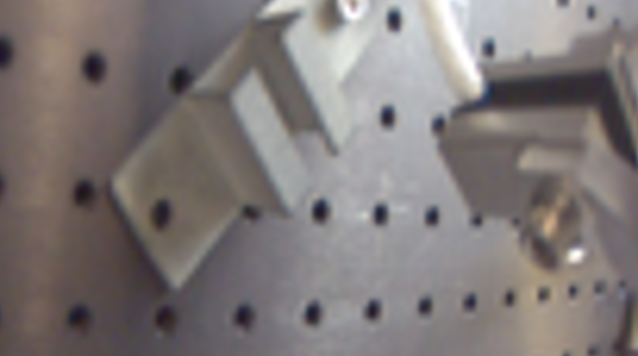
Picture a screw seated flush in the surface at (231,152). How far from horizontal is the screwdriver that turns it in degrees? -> 0 deg
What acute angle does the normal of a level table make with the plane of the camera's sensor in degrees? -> 54 deg
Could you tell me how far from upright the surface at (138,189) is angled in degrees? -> 86 deg
